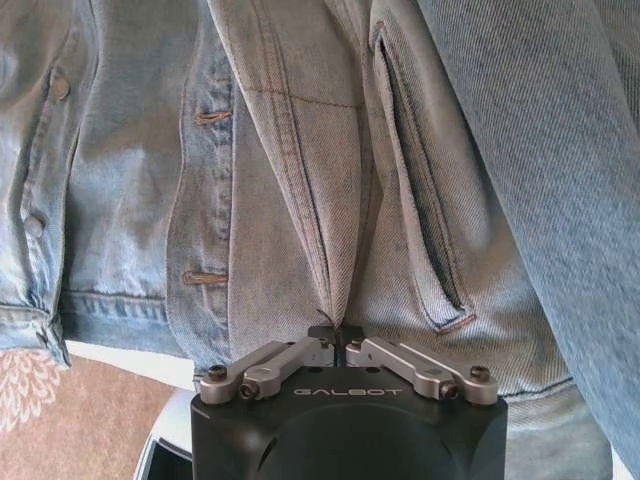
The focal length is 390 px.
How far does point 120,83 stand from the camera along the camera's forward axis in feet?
0.939

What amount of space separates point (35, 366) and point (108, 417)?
31.1cm

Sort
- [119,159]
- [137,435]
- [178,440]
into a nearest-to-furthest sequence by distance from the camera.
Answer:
[119,159]
[178,440]
[137,435]

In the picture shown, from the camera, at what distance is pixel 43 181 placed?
30.2 cm

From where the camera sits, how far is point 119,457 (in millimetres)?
974

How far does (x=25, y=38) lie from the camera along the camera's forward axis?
1.076 ft

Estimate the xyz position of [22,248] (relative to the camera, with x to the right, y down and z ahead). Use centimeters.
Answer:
(-23.1, 0.5, 30.4)

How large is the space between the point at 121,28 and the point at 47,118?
3.75 inches

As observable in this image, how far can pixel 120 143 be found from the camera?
0.278m

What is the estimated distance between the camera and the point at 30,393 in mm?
1106

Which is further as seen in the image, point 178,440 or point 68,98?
point 178,440

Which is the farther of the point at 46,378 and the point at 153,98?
the point at 46,378

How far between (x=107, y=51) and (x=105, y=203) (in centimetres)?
11.4

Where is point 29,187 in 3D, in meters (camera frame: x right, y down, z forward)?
(-0.226, -0.043, 0.304)

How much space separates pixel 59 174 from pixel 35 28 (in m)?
0.139

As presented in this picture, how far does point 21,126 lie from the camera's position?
306 mm

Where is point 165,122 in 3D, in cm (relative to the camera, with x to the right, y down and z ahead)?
(-10.5, -8.5, 27.3)

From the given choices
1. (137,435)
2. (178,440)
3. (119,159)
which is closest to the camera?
(119,159)

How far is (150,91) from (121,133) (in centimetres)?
3.7

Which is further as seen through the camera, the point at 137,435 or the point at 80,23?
the point at 137,435

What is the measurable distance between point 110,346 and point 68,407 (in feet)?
3.246

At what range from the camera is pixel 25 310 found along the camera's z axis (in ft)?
1.011

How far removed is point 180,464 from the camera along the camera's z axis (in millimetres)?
655
